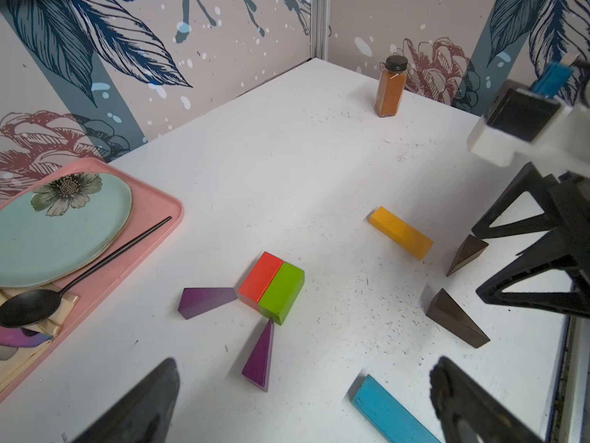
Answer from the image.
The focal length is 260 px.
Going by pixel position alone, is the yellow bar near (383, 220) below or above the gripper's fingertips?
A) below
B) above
B) above

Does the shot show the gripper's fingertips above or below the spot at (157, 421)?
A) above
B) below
A) above

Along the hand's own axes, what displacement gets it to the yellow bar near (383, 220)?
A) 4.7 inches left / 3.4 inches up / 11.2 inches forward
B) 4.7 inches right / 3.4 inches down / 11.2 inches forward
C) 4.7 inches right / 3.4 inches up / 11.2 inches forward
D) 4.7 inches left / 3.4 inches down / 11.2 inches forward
B) 4.7 inches right / 3.4 inches down / 11.2 inches forward

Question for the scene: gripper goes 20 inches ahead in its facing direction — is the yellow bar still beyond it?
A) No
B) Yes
A) No

